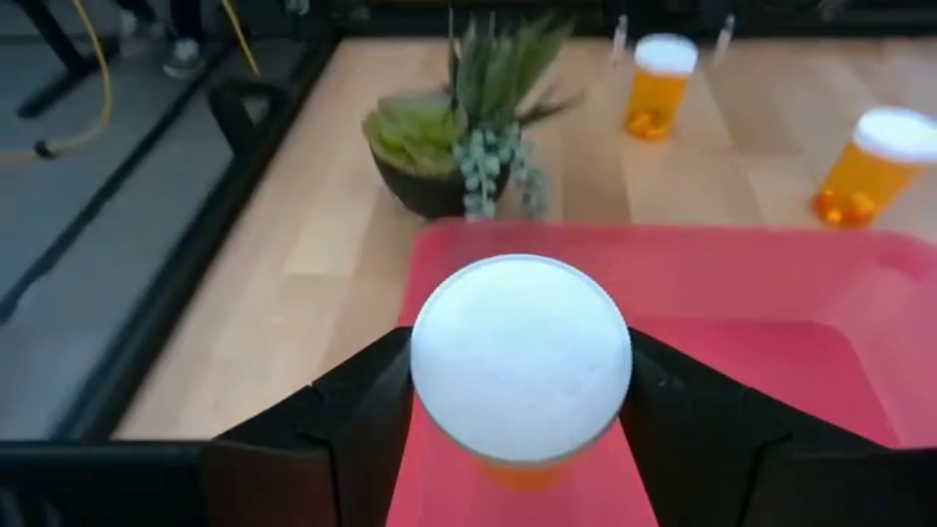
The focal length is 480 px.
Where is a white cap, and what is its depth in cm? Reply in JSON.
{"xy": [521, 356], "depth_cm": 10.0}
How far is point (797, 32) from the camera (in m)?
0.475
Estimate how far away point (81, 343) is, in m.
1.151
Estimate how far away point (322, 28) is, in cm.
50.5
